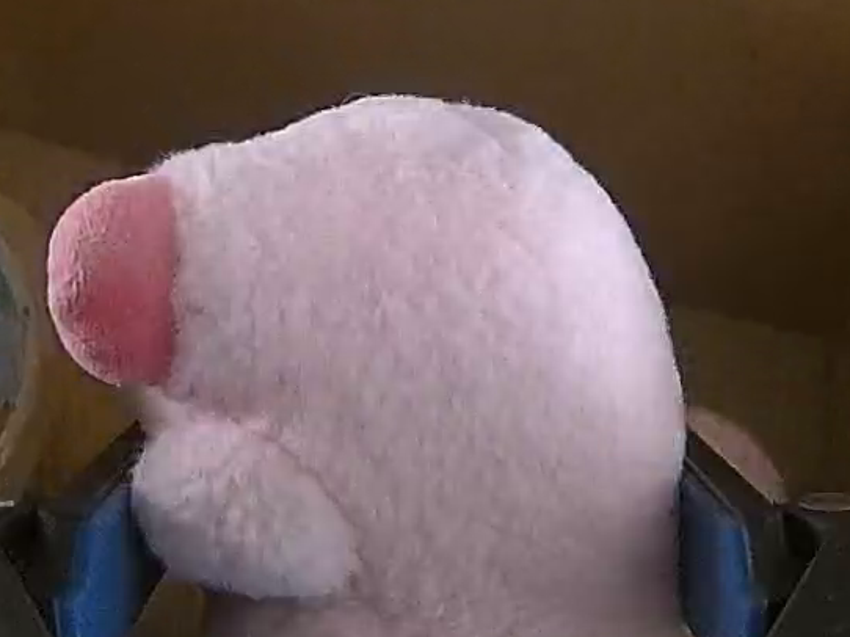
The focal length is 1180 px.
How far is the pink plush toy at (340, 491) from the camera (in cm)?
11.8
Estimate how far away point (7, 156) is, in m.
0.30
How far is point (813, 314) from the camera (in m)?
0.26
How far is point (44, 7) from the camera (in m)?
0.27
